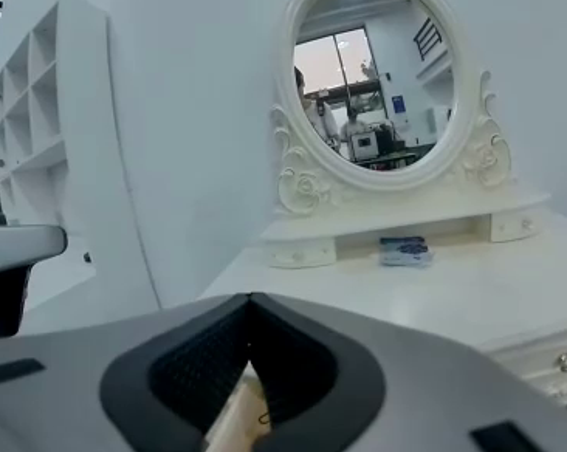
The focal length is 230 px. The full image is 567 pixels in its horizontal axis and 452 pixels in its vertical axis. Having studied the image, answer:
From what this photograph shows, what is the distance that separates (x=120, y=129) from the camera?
764 mm

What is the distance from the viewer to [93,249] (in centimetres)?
69.3

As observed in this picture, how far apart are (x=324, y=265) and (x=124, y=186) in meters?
0.826

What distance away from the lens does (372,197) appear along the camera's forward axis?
61.6 centimetres

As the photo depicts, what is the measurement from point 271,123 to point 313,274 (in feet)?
1.385

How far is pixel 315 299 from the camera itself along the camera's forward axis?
466mm

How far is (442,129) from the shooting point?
21.91 inches

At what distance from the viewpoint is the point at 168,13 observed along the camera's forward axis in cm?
56.8

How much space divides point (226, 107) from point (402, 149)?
0.537 m

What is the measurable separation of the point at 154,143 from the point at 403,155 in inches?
33.12

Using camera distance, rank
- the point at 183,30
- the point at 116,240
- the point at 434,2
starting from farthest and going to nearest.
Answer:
the point at 116,240
the point at 183,30
the point at 434,2

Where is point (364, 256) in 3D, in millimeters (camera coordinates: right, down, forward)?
(204, 79, 593)

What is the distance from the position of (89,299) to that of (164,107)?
0.760 m

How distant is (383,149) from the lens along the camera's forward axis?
1.979ft

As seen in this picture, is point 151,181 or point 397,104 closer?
point 397,104

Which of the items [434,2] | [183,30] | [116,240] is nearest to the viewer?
[434,2]

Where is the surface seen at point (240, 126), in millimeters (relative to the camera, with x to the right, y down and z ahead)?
(-129, -308, 669)

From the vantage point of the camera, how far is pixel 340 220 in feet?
1.987

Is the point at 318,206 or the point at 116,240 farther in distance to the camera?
the point at 116,240

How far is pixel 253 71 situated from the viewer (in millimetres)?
603

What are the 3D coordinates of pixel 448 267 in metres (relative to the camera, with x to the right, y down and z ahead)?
(0.347, 0.097, 0.460)

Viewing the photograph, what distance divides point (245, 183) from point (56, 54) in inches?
33.85

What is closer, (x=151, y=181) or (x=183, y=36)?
(x=183, y=36)
